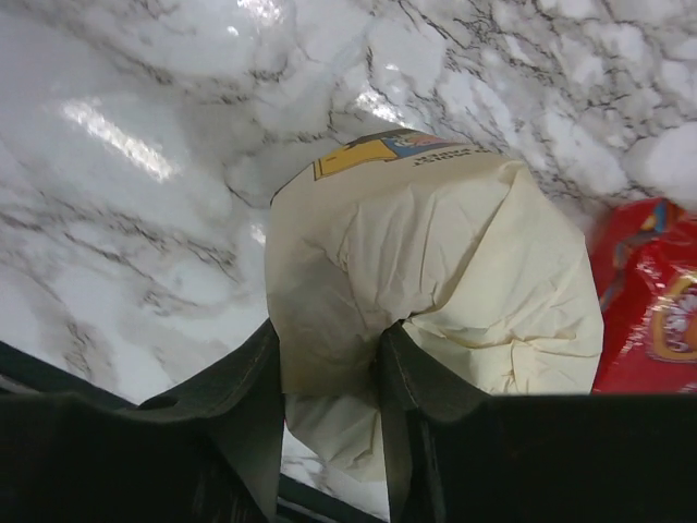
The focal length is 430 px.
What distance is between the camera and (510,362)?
138mm

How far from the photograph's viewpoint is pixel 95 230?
220mm

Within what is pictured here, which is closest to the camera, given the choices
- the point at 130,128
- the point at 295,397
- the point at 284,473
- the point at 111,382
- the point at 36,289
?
the point at 284,473

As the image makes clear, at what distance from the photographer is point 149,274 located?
0.767 feet

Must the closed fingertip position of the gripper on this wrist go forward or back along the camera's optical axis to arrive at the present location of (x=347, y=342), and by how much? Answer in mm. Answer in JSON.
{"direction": "back", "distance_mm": 24}

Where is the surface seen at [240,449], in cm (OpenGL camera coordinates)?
(-1.7, -2.9, -6.7)

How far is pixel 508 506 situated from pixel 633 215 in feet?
0.81

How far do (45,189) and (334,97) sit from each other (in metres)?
0.15

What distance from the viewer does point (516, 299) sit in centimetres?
13.4

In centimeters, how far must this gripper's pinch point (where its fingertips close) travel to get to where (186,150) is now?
12.5

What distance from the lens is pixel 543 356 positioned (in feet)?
0.46

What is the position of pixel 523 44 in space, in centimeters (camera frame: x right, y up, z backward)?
(8.9, 11.4, -22.0)

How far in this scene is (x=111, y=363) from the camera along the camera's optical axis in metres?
0.25

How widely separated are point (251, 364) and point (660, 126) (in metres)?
0.28

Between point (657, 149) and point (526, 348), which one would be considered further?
point (657, 149)

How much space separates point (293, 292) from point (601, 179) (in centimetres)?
22.5

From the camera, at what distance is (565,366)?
14.4cm

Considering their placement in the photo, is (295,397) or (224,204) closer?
(295,397)

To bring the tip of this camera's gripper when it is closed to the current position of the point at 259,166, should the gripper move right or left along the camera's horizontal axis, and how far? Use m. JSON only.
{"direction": "left", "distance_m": 0.041}

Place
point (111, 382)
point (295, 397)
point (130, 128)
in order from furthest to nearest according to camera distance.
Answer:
1. point (111, 382)
2. point (130, 128)
3. point (295, 397)

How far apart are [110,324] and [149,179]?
0.09 m

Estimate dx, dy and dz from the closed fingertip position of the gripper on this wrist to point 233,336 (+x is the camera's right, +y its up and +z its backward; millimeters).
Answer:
(-65, -24, -108)

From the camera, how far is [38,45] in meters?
0.18

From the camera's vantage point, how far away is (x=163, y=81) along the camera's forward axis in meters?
0.20

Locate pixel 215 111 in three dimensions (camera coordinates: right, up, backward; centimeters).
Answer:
(-6.7, 7.4, -20.8)

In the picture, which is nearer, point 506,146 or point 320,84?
point 320,84

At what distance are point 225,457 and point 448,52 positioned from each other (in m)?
0.22
